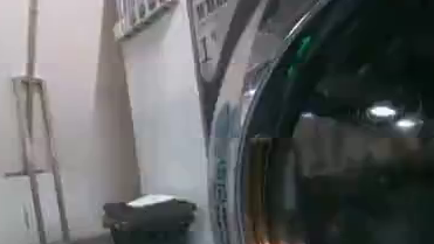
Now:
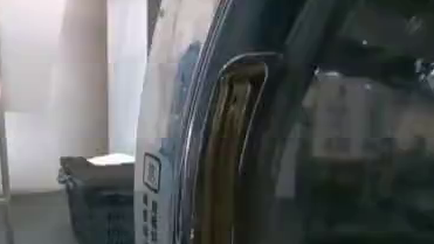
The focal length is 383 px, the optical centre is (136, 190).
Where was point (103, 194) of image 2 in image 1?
[145, 231]
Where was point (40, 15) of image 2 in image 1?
[78, 90]
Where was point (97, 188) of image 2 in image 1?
[140, 226]
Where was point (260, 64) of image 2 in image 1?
[268, 135]
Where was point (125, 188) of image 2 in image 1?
[163, 224]
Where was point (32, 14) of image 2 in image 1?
[72, 90]
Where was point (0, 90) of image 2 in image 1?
[54, 154]
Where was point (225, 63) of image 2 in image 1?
[253, 137]
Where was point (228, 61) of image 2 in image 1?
[254, 136]
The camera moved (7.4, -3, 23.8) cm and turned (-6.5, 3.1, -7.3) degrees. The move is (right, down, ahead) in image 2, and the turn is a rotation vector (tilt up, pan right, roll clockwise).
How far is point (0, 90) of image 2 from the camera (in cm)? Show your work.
In image 1: (54, 154)
Lens distortion: small
Corrected for the turn = (54, 154) rotated by (6.5, -3.1, 7.3) degrees = (39, 97)
Parallax in x = 39 - 0 = 39 px
Pixels from centre = 39 - 136 = -97 px
Depth = (focal length * move right - pixels from centre * move ahead) / parallax = (383 * 7.4 - (-97) * 23.8) / 39 = (2834.2 - (-2308.6)) / 39 = 5142.8 / 39 = 131.9 cm
